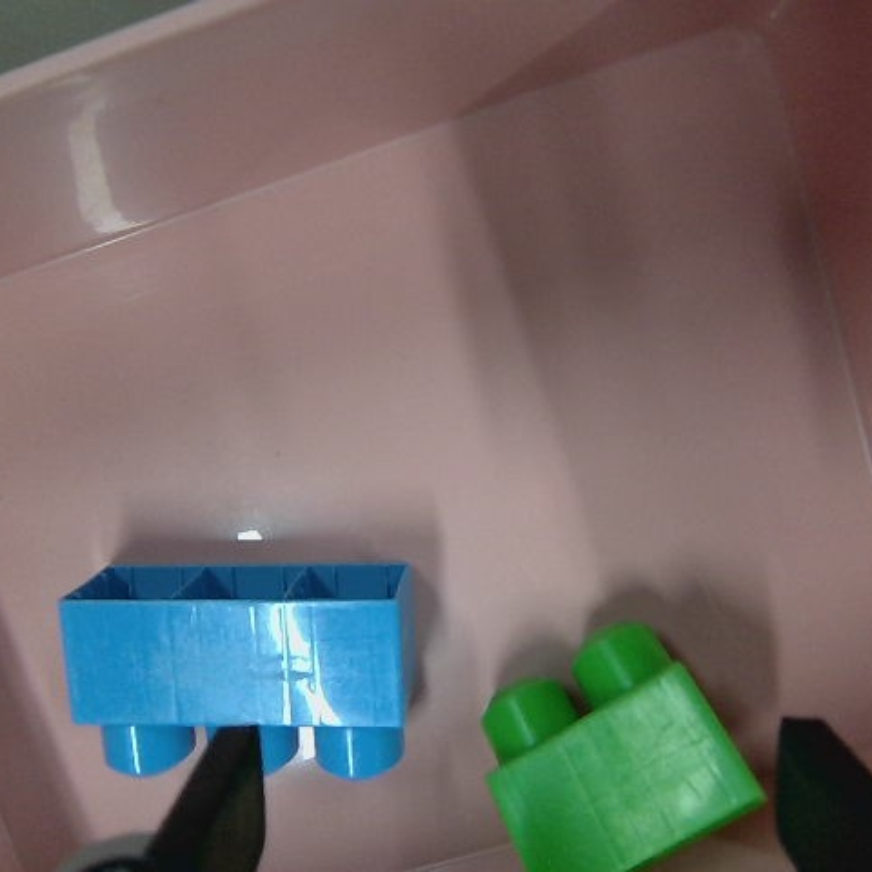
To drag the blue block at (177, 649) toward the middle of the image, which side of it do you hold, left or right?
right

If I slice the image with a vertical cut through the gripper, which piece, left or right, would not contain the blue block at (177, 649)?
right

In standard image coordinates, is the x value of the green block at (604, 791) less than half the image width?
no

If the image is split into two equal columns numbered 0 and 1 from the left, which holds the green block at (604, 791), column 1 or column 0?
column 1

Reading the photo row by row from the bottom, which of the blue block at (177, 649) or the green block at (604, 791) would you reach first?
the green block

